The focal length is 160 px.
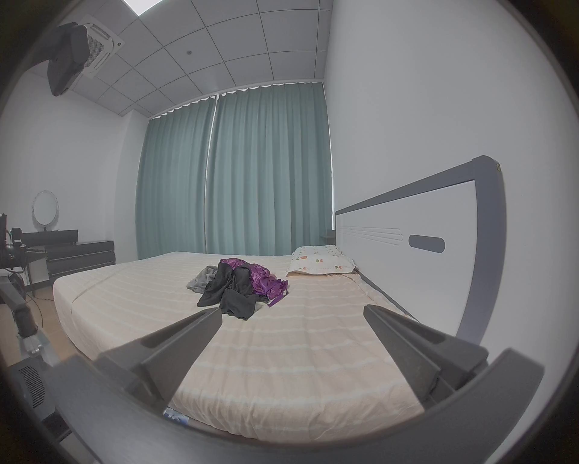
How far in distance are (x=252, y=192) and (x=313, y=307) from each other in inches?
66.04

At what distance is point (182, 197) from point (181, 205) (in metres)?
0.123

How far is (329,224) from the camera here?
193.9cm

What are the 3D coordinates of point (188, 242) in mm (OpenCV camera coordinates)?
(-1454, 146, 2021)

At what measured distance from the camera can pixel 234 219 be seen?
1971mm

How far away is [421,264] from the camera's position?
1.219 ft

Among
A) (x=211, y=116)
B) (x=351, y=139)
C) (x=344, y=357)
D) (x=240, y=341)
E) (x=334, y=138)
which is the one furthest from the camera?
(x=211, y=116)

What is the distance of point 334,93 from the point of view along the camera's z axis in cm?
132.0

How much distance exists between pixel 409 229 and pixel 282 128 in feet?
6.736

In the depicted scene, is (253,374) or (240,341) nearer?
(253,374)

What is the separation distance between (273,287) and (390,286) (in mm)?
507

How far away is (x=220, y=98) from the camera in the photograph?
74.94 inches

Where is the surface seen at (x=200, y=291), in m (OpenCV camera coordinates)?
(-0.432, 0.283, 0.665)

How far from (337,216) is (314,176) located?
2.288 feet

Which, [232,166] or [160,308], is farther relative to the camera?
[232,166]

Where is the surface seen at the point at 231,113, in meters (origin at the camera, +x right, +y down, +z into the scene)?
(-0.865, -1.771, 1.901)

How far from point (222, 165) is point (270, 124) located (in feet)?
2.826

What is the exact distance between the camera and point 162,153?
6.613 ft

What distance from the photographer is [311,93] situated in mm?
1814

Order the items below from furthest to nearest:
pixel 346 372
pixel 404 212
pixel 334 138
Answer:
1. pixel 334 138
2. pixel 404 212
3. pixel 346 372

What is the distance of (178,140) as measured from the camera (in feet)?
6.495

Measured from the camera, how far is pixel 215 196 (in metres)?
1.968

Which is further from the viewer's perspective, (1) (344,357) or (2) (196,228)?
(2) (196,228)
